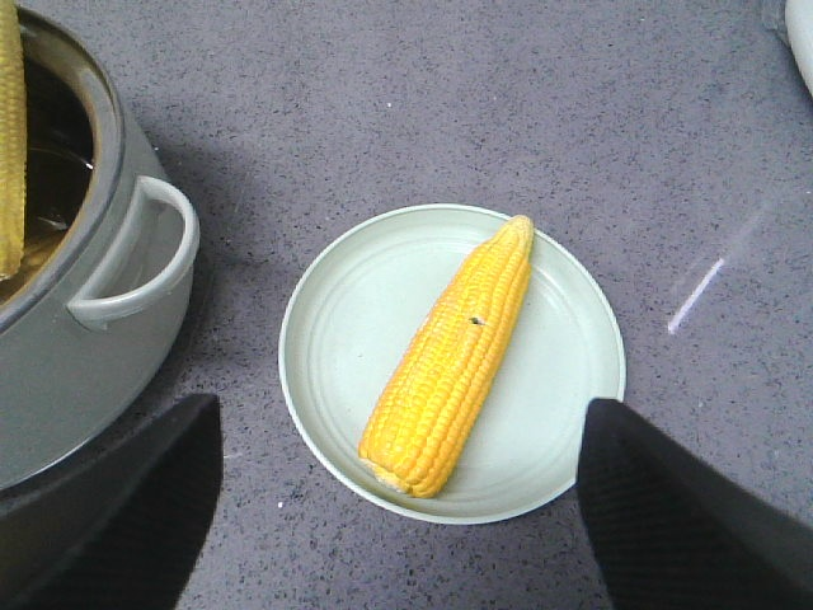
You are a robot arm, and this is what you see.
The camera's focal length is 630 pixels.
[request] Which direction in the image, down or up, should the corn at column 427, row 407 be moved toward the white plate at column 369, row 291?
[reply] Up
[request] Is the corn at column 427, row 407 less than 2 cm wide from edge to edge? Write 1 for yes and 0 for no.
[reply] 0
